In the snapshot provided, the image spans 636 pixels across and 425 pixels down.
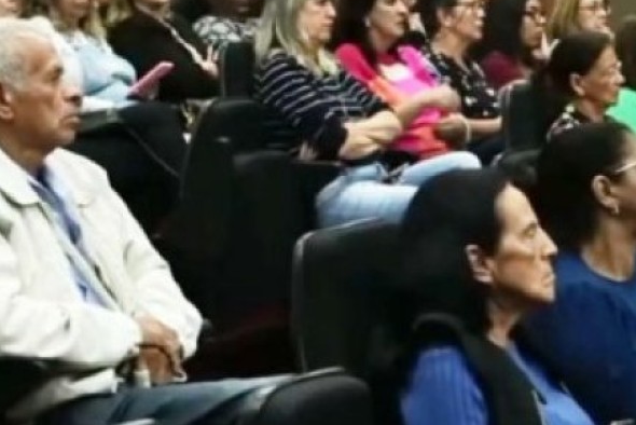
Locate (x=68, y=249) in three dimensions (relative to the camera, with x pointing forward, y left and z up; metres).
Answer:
(4.89, 0.39, -0.06)

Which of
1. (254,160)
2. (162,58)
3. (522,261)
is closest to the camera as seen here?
(522,261)

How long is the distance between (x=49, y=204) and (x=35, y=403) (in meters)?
0.40

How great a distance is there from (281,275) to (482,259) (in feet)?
10.5

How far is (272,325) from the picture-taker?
7.43m

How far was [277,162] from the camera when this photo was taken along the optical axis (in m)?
7.92

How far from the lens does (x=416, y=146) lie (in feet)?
29.4

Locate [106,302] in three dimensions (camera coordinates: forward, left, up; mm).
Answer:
(4977, 334, -142)

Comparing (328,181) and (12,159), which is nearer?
(12,159)

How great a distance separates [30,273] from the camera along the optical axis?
185 inches

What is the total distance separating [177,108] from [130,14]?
56.3 inches

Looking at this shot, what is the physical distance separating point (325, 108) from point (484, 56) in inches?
102

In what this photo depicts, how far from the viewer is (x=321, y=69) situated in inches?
348

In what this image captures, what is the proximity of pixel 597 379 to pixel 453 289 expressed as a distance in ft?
1.92

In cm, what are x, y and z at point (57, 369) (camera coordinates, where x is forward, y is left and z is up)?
(459, 38, -23)

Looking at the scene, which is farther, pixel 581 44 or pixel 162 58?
pixel 162 58

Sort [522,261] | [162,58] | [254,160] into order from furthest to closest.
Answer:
[162,58] > [254,160] > [522,261]

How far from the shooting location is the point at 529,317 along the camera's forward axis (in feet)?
16.3

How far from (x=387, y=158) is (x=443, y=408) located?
450cm

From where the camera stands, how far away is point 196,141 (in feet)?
25.6

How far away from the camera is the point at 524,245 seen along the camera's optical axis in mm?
4586

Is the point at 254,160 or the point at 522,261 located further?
the point at 254,160

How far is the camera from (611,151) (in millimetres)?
5364
